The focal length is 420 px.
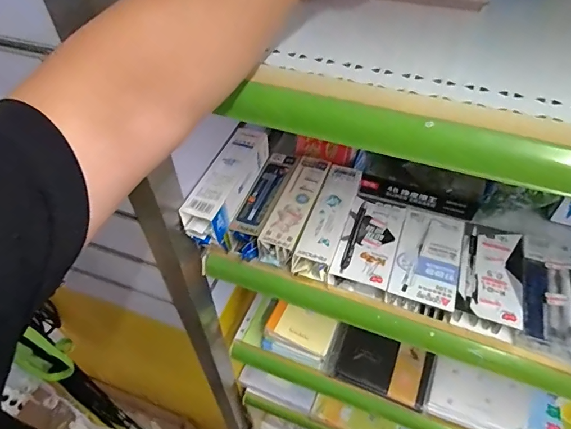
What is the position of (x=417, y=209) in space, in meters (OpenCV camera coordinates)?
(0.186, -0.007, 0.591)

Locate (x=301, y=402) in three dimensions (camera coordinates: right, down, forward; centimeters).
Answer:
(3.6, 42.4, 95.1)

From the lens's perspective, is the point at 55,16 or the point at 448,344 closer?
the point at 55,16

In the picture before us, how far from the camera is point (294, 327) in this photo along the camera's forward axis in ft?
2.325

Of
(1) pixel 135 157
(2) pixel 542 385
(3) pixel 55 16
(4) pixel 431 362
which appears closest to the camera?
(1) pixel 135 157

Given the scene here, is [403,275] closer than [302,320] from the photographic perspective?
Yes

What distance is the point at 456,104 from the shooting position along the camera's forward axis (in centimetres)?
31.2

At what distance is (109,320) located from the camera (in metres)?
1.044

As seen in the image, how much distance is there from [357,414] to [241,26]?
2.931ft

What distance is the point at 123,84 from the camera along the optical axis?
243mm

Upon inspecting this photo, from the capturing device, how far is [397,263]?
0.521 meters

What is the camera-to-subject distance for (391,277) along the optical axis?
19.95 inches

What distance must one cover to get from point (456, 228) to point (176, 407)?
107.8 cm

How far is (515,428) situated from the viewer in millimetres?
644

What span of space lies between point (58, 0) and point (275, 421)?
1207 millimetres

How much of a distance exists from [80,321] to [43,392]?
1.383 ft

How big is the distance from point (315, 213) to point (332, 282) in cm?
9.3

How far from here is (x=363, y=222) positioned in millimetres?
566

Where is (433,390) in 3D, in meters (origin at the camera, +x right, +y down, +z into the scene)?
(0.242, 0.286, 0.686)

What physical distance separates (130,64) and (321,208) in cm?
35.2

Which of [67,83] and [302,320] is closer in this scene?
[67,83]

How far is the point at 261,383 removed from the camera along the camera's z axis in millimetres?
978

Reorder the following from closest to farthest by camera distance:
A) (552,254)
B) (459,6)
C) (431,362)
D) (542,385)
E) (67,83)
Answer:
1. (67,83)
2. (459,6)
3. (542,385)
4. (552,254)
5. (431,362)
